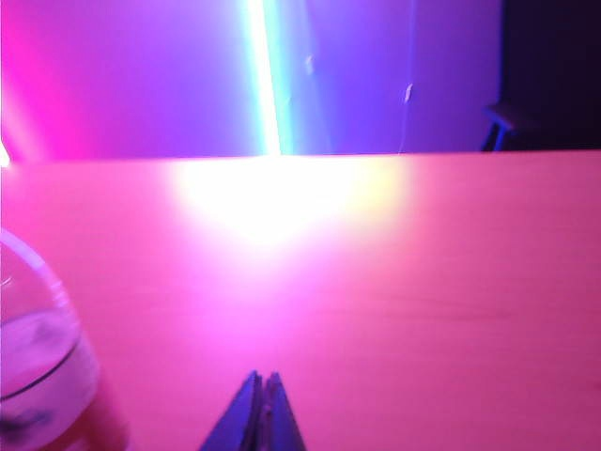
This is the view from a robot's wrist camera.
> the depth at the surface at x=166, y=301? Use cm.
46.2
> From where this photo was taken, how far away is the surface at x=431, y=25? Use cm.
172.5
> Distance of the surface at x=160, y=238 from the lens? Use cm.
58.2
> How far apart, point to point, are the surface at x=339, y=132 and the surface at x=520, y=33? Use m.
0.861
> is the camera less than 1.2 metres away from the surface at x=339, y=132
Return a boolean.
False
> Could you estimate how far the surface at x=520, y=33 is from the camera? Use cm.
134.7
